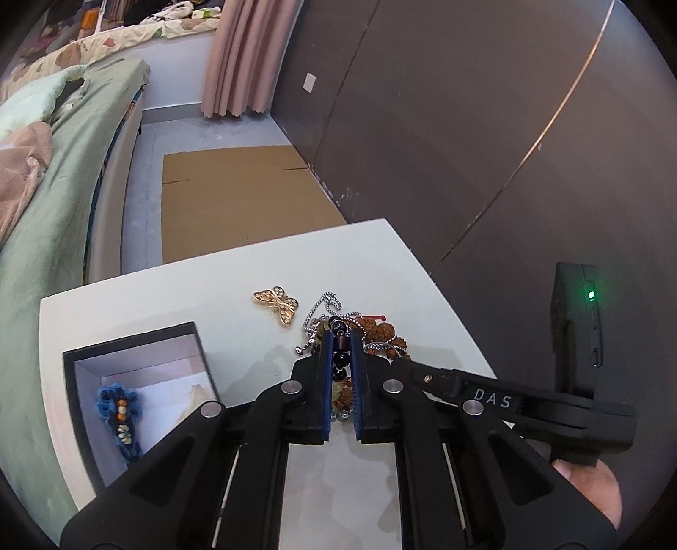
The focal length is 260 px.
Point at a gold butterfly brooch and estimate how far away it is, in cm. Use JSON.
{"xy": [273, 298], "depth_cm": 23.0}
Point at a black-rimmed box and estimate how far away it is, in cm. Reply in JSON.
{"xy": [163, 363], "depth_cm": 15.9}
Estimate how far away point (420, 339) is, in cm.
25.7
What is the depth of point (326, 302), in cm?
24.9
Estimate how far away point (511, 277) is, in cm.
53.1
